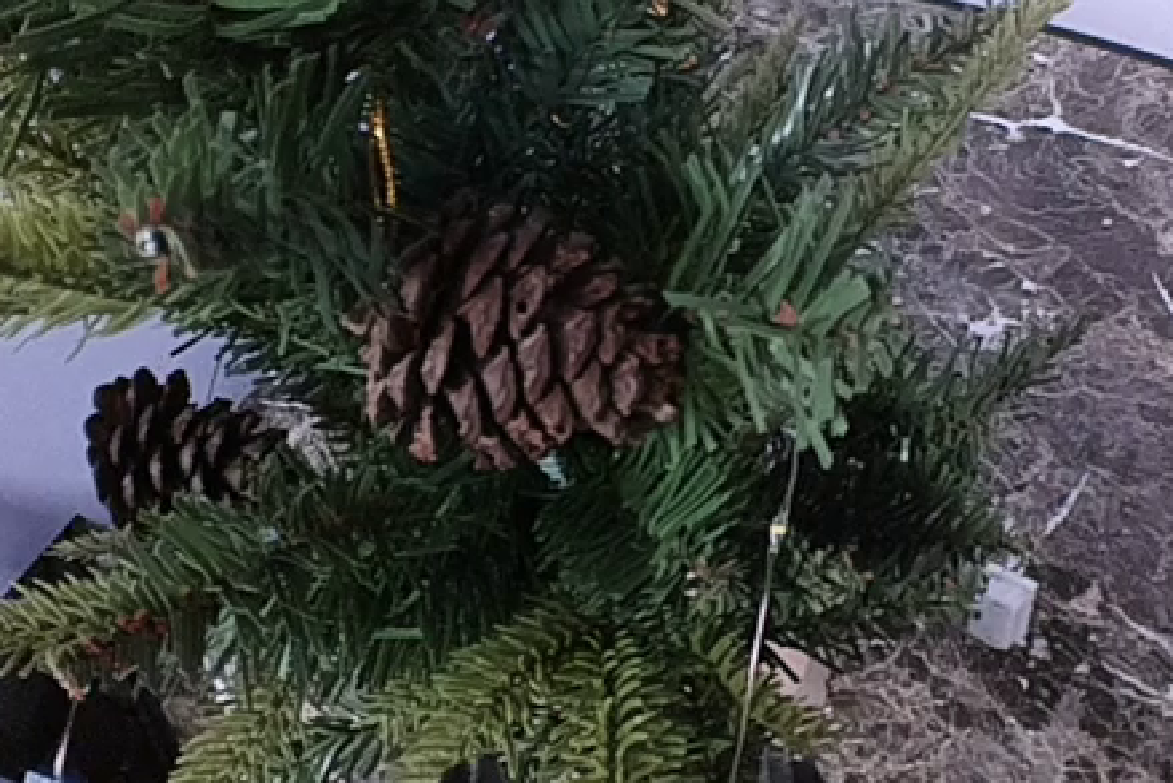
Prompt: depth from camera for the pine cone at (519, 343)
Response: 4.5 inches

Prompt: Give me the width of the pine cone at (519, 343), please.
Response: 1.5 inches

